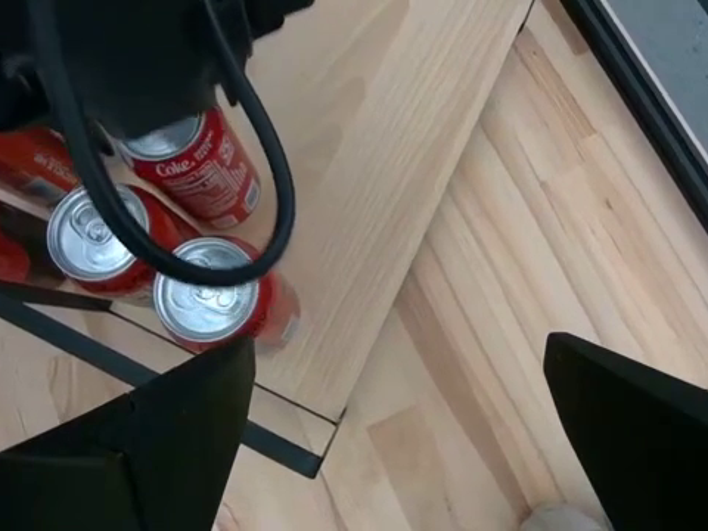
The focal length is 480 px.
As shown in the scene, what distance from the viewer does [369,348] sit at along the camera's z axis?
1.186ft

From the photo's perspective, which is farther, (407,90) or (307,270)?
(407,90)

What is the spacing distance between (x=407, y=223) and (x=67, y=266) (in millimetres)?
234

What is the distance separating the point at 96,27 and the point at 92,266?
0.466ft

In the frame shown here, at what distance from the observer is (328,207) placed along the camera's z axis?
385 millimetres

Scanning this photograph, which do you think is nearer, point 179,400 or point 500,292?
point 179,400

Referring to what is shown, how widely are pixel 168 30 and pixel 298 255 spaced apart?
228 millimetres

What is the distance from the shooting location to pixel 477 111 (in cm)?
39.8

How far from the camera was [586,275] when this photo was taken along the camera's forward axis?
0.41m

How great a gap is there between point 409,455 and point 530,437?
99 mm

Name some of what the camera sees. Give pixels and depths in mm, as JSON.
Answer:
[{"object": "bare plank", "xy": [387, 208], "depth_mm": 383}]

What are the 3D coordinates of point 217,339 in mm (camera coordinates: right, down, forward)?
(-69, 38, 244)

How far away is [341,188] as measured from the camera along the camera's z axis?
1.273ft

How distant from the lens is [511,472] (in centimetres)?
37.9

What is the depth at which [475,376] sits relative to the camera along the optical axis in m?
0.40

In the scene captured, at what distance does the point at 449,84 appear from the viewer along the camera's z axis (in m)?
0.40

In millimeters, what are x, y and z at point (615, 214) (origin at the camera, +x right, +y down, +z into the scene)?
(232, -45, 420)

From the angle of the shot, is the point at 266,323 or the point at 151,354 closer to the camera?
the point at 266,323
